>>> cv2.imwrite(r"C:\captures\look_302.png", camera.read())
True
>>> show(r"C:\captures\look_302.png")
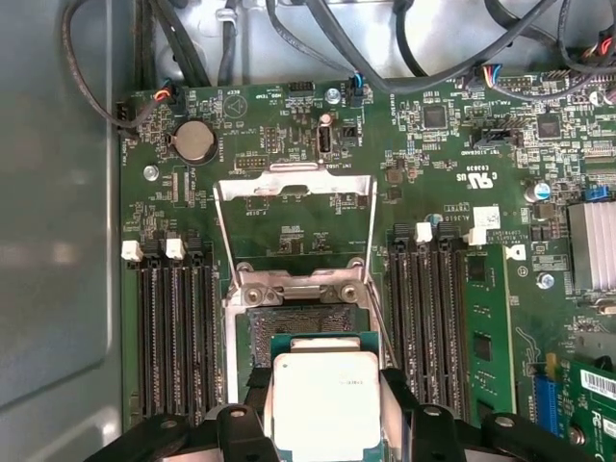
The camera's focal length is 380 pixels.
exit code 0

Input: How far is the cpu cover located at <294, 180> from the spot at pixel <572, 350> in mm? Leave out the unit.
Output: 161
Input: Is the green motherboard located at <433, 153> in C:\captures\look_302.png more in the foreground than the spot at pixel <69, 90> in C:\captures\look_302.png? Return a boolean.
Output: False
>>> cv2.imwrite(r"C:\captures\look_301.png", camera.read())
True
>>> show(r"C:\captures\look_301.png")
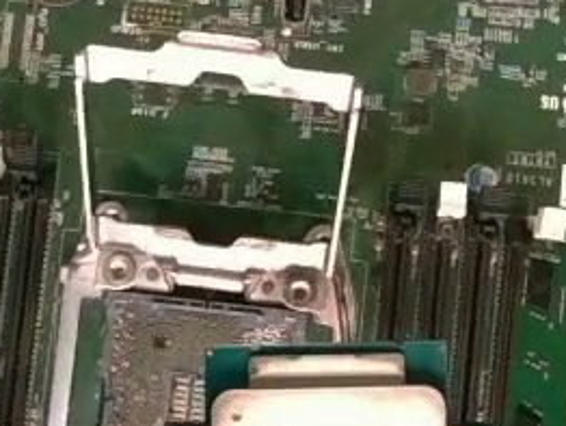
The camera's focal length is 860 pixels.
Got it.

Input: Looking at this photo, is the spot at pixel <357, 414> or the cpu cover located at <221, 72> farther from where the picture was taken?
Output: cpu cover located at <221, 72>
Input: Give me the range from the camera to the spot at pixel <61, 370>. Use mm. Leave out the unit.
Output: 225
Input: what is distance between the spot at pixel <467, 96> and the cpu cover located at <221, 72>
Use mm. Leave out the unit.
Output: 65
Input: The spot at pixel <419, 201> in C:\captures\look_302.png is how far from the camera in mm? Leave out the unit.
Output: 192
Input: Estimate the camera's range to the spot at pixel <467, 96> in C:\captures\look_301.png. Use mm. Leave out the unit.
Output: 224
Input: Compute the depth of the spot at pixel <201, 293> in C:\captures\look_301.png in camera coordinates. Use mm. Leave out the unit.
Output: 222
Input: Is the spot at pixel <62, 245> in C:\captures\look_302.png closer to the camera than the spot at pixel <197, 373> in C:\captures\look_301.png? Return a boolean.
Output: True
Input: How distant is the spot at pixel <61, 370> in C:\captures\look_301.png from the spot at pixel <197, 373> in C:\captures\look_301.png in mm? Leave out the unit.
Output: 35
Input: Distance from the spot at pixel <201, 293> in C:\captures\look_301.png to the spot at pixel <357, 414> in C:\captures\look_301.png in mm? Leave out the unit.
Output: 76
